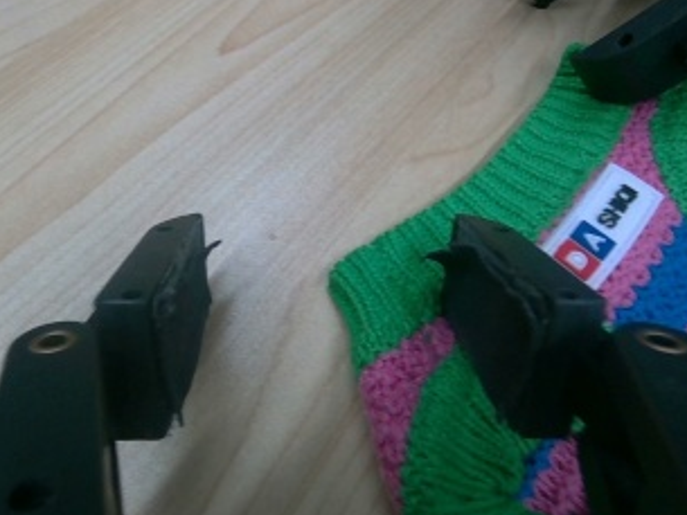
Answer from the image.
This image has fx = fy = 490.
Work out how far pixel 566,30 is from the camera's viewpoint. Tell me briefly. Looks like 161 millimetres.
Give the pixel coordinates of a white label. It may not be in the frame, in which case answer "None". 611,223
